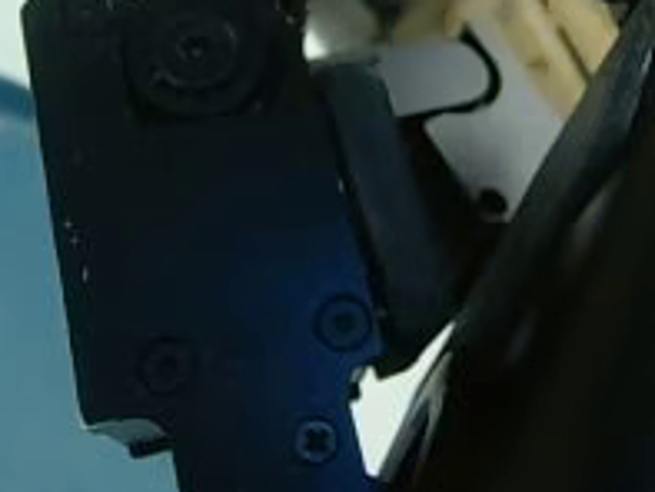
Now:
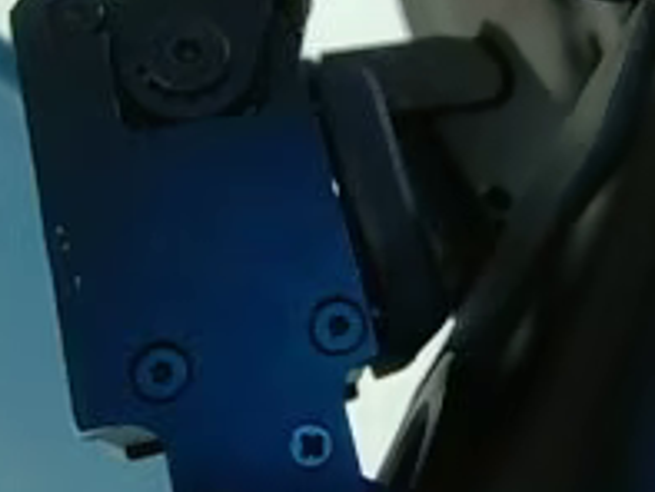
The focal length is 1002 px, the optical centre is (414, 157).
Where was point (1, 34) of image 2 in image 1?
out of view
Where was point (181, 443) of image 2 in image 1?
on the gripper
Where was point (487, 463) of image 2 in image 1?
on the gripper
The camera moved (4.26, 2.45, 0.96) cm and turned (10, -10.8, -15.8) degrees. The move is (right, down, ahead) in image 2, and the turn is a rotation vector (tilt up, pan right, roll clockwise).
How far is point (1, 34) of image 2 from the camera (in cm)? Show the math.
In image 1: out of view, so can't triangulate
Depth by eye ≈ 29.3 cm
